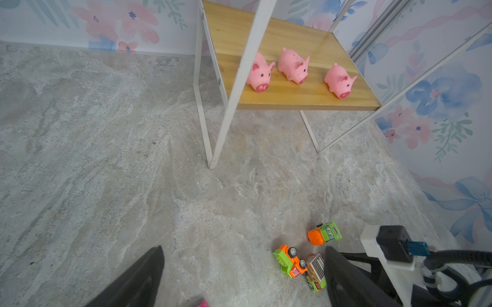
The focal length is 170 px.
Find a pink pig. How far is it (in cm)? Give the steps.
Position in the image: (339, 81)
Edges: (326, 73), (350, 88)
Apparent size = √((350 - 326)² + (88 - 73)²) = 28 px
Physical size ≈ 4.2 cm
Depth = focal length × physical size / apparent size = 170 × 4.2 / 28 = 25.5 cm
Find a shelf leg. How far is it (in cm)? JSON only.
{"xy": [204, 129], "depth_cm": 35.9}
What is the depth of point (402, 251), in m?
0.205
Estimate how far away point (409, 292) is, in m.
0.226
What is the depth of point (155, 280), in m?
0.085
